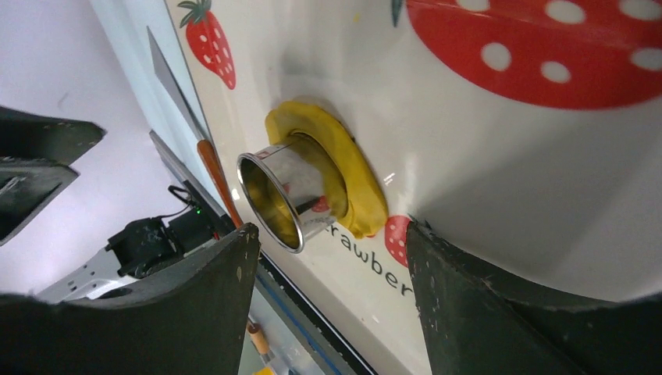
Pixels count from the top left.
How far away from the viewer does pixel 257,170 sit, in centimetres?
Somewhere near 18.7 cm.

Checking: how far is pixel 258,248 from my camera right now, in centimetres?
The depth is 14.8 cm.

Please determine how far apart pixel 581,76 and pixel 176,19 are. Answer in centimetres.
Close to 23.6 cm.

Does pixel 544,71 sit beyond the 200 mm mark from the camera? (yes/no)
no

